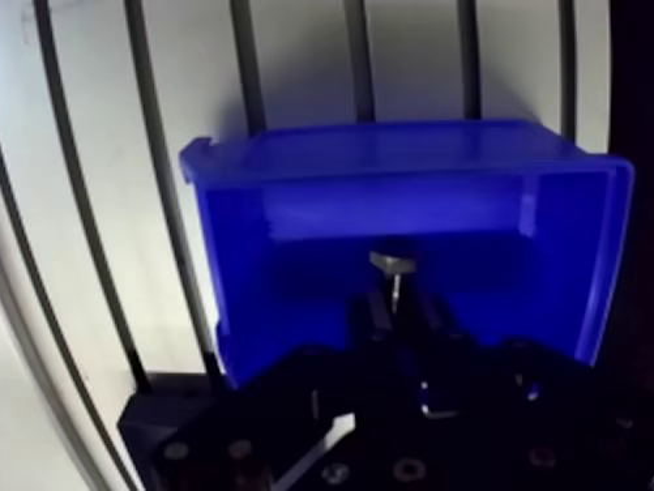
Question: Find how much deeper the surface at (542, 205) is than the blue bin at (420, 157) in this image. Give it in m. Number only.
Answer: 0.066

